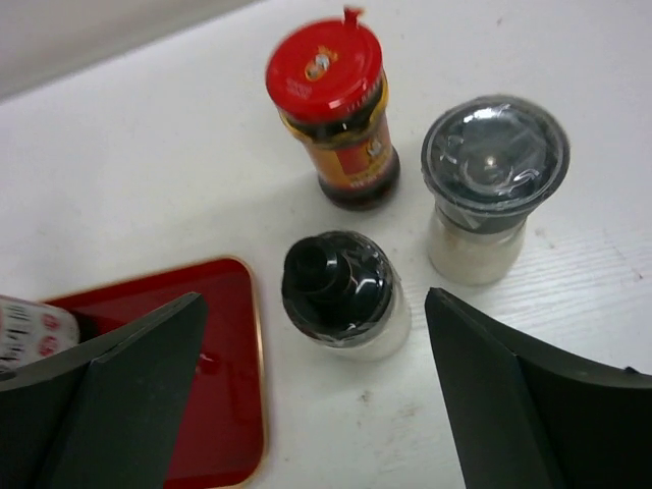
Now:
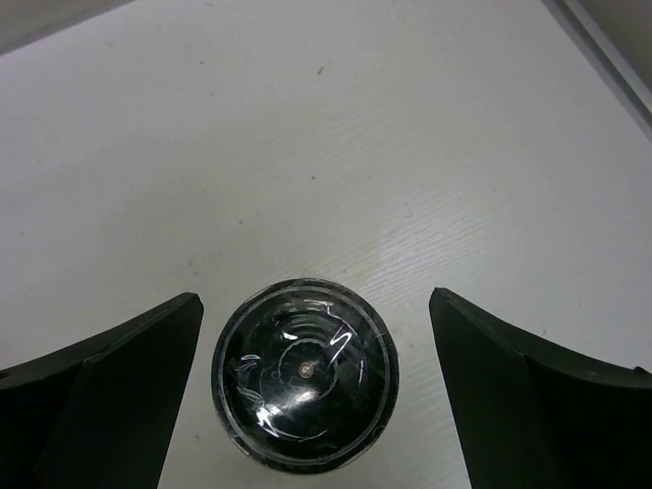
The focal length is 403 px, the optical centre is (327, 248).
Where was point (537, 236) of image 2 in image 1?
out of view
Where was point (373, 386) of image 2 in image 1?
[547, 163]
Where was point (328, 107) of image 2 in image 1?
[503, 49]
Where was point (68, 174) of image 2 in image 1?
hidden
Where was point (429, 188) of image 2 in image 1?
[591, 119]
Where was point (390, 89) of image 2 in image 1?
[565, 36]
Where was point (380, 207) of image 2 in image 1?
hidden
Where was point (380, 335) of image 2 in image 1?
[557, 133]
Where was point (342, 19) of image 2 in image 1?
out of view
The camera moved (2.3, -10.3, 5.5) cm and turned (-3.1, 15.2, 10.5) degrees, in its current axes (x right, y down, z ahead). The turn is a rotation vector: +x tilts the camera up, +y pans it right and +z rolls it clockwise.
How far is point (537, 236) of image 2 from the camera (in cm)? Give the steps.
Same point in image 1: out of view, so can't triangulate
Depth ≈ 27.5 cm
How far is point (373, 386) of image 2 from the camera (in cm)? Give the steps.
Same point in image 1: (547, 163)
Lens distortion: small
With the camera's turn undone = (547, 163) rotated by (3.1, -15.2, -10.5) degrees = (407, 123)
Parallax in y = 123 - 386 = -263 px
Pixels from centre = 123 - 248 = -125 px
Depth = (focal length * move down - pixels from centre * move ahead) / parallax = (403 * (-10.3) - (-125) * 5.5) / (-263) = (-4150.9 - (-687.5)) / (-263) = -3463.4 / (-263) = 13.2 cm
